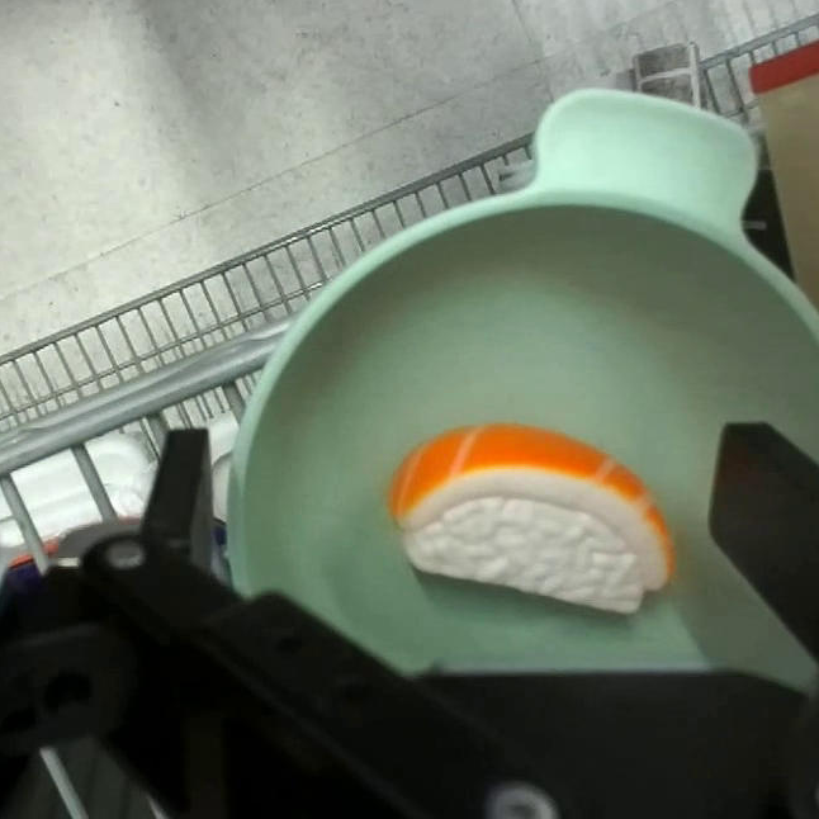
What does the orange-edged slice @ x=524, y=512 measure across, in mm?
34 mm
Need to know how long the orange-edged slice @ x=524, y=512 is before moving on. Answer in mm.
56 mm
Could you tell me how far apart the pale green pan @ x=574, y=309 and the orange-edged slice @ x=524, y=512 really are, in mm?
43 mm
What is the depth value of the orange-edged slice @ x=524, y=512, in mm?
191 mm
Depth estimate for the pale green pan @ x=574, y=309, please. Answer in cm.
18.1 cm
